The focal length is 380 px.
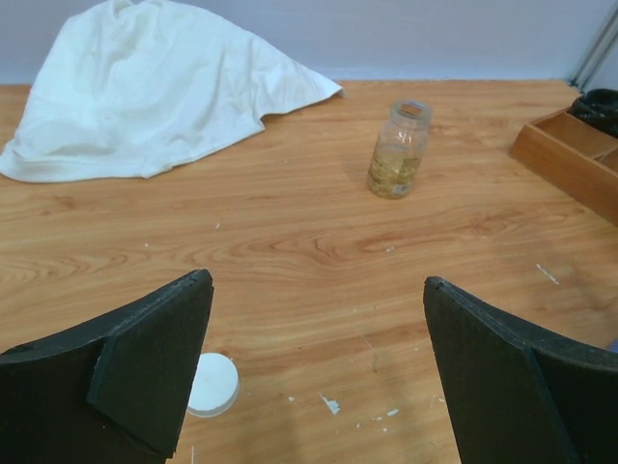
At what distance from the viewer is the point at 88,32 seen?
0.426 meters

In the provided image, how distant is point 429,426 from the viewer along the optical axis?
254 mm

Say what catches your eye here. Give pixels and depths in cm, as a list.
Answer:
- wooden divided tray (550,159): 46.4 cm
- white cap (212,384): 24.7 cm

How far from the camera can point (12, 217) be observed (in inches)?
13.25

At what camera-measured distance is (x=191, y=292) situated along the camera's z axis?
13.0 centimetres

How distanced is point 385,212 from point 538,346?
1.071 ft

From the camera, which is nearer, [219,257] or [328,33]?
[219,257]

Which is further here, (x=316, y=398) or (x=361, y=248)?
(x=361, y=248)

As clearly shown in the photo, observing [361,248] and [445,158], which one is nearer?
[361,248]

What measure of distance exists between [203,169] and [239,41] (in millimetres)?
193

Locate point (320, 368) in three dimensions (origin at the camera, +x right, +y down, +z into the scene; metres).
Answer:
(0.004, 0.097, 0.274)

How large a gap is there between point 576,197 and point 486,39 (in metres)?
0.363

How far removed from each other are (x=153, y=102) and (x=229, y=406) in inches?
13.53

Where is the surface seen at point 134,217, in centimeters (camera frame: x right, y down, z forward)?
(-17.0, -1.7, 35.5)

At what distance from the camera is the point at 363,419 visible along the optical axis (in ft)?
0.829

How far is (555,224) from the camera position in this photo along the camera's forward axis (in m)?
0.419

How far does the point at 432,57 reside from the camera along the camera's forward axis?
65.5 centimetres

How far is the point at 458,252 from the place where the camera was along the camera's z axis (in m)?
0.371
